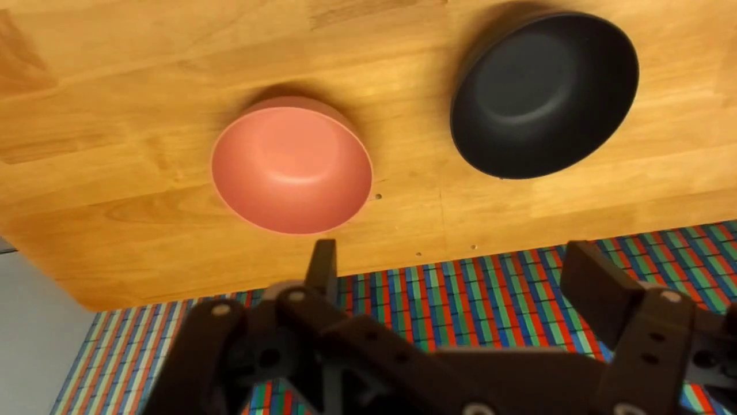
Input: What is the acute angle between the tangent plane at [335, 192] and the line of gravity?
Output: 28 degrees
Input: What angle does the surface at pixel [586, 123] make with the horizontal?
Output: 62 degrees
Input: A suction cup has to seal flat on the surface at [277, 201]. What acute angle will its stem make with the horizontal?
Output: 24 degrees
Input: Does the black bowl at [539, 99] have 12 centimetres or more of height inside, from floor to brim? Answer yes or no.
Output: no
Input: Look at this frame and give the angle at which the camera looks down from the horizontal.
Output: 47 degrees
